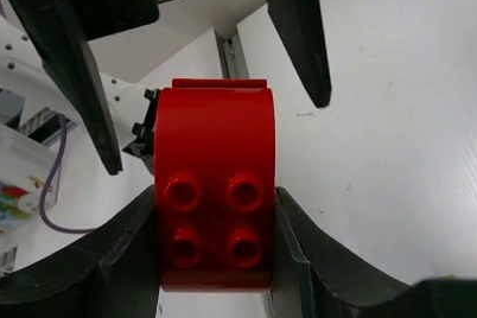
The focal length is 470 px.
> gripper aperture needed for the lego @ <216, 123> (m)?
0.030
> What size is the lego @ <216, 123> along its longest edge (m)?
0.065
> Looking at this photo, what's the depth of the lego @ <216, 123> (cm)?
12.3
